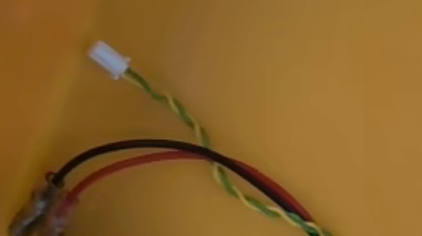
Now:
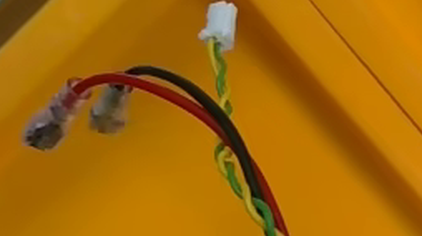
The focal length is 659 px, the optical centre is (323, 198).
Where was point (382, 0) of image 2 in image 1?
out of view
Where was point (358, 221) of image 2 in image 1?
out of view
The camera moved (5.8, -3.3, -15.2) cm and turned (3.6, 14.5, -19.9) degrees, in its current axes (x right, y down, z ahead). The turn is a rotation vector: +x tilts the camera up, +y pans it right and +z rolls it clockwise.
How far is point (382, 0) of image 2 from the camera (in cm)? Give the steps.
Match in image 1: out of view, so can't triangulate
Depth ≈ 28.6 cm
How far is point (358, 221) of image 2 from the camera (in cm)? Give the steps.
Match in image 1: out of view, so can't triangulate
Depth ≈ 31.0 cm
